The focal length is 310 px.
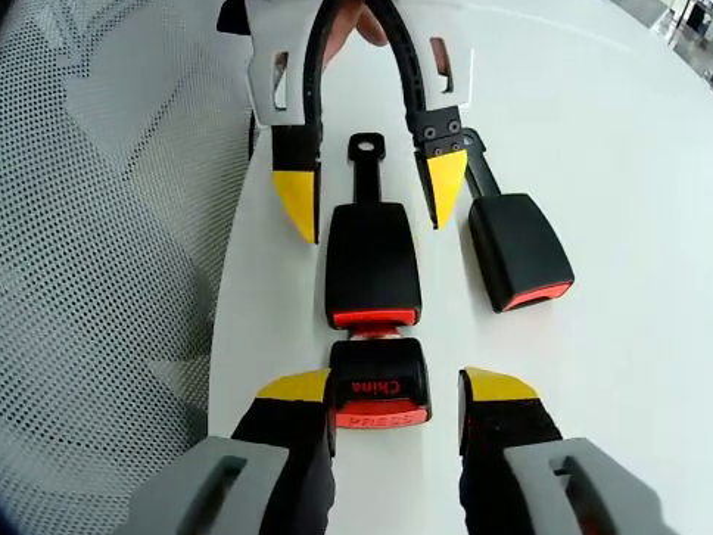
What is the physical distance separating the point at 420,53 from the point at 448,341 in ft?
0.494

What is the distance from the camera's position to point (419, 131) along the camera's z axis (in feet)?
0.431

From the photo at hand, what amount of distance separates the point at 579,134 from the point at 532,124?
2.38 inches

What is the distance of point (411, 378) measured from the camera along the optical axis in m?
0.138

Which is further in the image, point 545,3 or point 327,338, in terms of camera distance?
point 545,3

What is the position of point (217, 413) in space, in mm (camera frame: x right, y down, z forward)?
(-84, 88, 159)

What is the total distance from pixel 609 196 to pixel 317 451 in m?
0.298

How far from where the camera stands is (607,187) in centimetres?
21.5

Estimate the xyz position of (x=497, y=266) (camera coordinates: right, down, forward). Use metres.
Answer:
(0.080, 0.000, 0.165)

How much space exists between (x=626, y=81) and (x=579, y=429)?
53.2 centimetres

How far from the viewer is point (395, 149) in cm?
23.4

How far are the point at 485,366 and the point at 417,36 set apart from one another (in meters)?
0.174

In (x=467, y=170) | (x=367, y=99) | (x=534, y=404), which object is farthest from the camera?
(x=367, y=99)

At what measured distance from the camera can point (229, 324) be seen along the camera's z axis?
0.182 m

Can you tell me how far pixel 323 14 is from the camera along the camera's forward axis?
9.9 cm

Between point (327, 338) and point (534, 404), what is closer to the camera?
point (534, 404)

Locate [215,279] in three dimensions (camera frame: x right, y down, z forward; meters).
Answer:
(-0.100, 0.010, 0.206)

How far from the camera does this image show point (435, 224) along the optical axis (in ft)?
0.542

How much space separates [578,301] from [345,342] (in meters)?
0.159

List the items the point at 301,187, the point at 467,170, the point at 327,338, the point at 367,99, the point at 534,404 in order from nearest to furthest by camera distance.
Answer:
the point at 534,404 < the point at 301,187 < the point at 327,338 < the point at 467,170 < the point at 367,99

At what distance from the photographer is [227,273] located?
19.6cm

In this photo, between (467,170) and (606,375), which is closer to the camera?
(606,375)

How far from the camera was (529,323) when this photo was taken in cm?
17.3
